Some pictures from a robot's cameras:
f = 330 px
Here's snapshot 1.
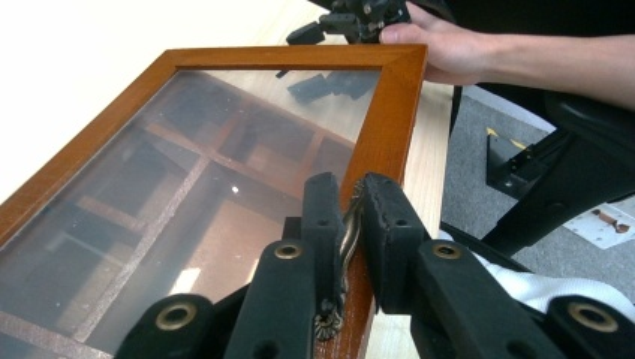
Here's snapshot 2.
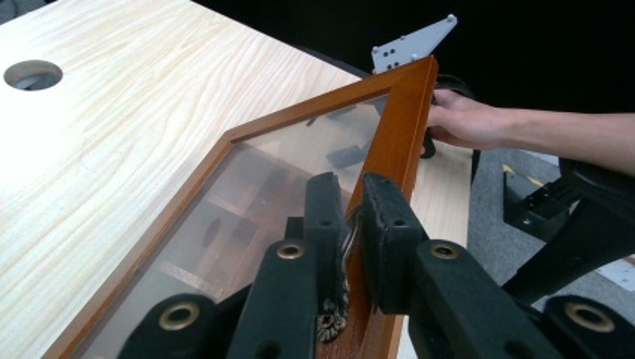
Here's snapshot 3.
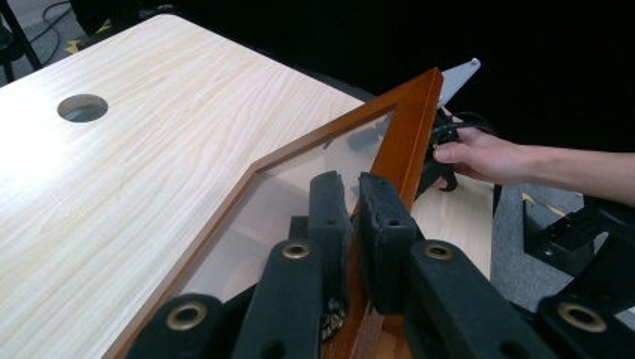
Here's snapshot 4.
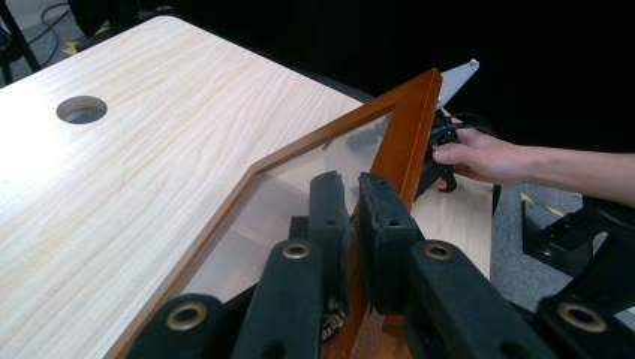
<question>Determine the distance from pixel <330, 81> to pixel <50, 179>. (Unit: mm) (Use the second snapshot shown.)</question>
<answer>362 mm</answer>
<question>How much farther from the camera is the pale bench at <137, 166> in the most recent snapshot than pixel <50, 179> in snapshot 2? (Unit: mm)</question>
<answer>60 mm</answer>
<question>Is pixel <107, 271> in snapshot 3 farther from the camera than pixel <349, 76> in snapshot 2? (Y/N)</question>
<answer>N</answer>
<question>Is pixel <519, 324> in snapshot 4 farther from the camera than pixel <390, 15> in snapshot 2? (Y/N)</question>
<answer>N</answer>
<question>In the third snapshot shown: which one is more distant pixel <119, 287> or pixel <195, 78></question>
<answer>pixel <195, 78></answer>
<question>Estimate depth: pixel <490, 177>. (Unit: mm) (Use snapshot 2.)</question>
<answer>1653 mm</answer>
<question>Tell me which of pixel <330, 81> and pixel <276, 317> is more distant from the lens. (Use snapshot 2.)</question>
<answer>pixel <330, 81></answer>
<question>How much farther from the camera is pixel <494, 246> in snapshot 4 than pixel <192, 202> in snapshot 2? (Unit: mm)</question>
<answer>1149 mm</answer>
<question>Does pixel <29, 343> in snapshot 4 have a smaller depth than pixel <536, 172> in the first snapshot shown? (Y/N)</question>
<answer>Y</answer>
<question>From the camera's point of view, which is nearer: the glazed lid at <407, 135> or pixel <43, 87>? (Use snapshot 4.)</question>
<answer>the glazed lid at <407, 135></answer>
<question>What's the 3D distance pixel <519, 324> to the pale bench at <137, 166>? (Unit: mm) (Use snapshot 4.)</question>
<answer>381 mm</answer>
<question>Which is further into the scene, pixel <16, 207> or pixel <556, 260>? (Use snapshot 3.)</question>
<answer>pixel <556, 260></answer>
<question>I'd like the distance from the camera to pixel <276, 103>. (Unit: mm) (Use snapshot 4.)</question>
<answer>481 mm</answer>
